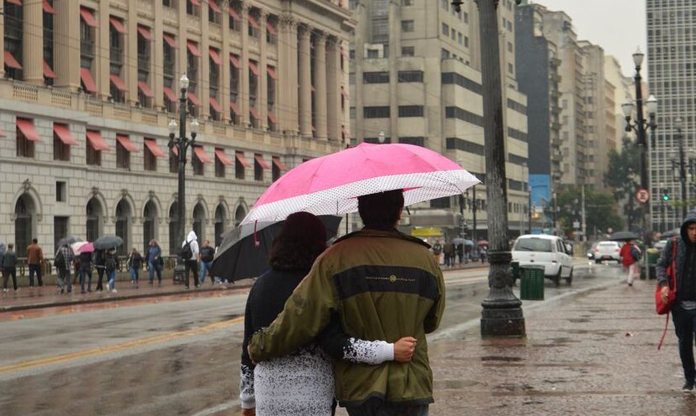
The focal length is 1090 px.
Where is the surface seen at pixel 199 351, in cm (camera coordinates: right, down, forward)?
(-231, 223, 1696)

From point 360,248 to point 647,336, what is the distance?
44.7ft

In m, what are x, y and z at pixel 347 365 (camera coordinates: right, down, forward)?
(0.00, 0.70, 4.84)

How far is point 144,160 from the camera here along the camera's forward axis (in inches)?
2611

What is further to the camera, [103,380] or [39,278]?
[39,278]

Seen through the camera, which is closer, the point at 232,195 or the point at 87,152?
the point at 87,152

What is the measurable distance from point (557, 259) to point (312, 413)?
35.3 meters

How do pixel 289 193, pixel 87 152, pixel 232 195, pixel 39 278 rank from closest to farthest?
pixel 289 193
pixel 39 278
pixel 87 152
pixel 232 195

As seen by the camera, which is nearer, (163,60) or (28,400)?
(28,400)

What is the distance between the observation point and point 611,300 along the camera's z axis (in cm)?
2858

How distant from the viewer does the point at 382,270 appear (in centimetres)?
476

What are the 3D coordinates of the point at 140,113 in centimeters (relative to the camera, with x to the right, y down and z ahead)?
(-1240, -566, 6494)

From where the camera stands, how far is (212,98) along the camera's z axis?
72.7 metres

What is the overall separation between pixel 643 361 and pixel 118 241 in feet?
97.0

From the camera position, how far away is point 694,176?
2720 inches

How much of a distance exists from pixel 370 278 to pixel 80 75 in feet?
190

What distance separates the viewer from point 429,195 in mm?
6326

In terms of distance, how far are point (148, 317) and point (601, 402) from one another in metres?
16.6

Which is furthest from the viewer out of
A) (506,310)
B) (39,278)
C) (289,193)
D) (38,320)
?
(39,278)

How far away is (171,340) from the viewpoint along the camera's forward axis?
18.9 metres

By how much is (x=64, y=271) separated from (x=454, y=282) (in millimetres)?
14658

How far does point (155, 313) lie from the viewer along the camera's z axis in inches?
1051

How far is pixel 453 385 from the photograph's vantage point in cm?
1168
